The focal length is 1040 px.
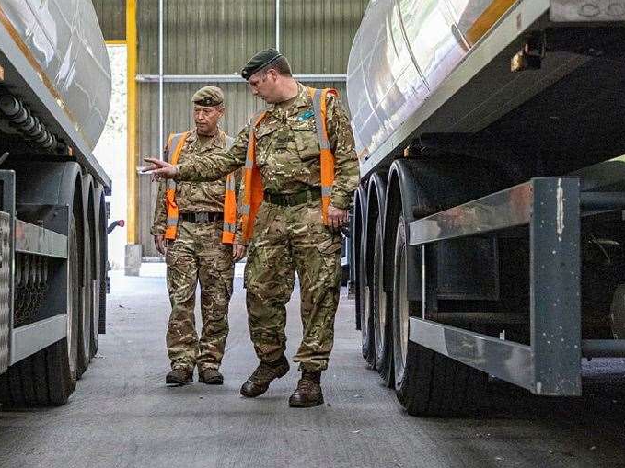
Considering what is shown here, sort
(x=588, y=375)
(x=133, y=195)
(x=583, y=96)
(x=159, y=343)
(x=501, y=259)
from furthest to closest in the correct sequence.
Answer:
(x=133, y=195), (x=159, y=343), (x=588, y=375), (x=501, y=259), (x=583, y=96)

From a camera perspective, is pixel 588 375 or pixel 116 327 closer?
pixel 588 375

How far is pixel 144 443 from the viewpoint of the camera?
4536mm

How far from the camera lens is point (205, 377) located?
6.56 meters

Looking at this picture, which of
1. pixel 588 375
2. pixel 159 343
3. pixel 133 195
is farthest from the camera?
pixel 133 195

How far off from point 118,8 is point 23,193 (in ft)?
60.8

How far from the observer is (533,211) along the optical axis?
296 centimetres

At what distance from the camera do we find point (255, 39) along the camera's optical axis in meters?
22.7

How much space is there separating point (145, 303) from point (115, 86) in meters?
11.8

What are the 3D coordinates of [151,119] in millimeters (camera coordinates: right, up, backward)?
(-3534, 2506, -22527)

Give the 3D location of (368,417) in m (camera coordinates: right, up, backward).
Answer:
(0.28, -0.92, -5.26)

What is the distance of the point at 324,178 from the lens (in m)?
5.63

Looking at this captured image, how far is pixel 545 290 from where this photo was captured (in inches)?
117

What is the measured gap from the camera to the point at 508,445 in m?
4.58

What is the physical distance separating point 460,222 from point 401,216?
4.90 feet

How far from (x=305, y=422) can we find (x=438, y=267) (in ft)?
3.31

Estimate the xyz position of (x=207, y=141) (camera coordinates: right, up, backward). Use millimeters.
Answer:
(-735, 651, -7217)

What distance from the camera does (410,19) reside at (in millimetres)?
5334

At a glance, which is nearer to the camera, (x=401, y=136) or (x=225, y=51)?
(x=401, y=136)

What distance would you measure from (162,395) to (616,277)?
269 cm

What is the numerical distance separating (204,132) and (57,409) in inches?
97.4

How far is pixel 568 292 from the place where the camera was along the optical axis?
116 inches
